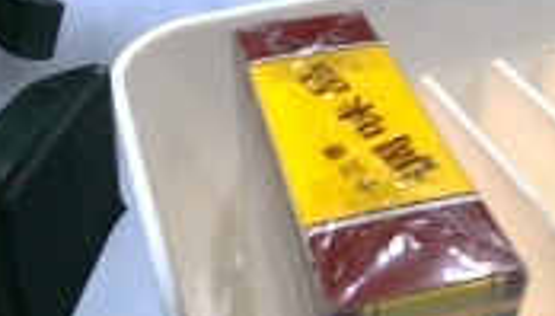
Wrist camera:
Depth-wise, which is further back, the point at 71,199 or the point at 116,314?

The point at 116,314 is further.

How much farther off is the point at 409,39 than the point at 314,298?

The point at 409,39 is farther by 12.8 cm.

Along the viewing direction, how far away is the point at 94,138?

Estimated at 8.8 cm.

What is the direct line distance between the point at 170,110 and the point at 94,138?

~10.7 cm

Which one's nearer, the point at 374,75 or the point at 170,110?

The point at 374,75 is closest.

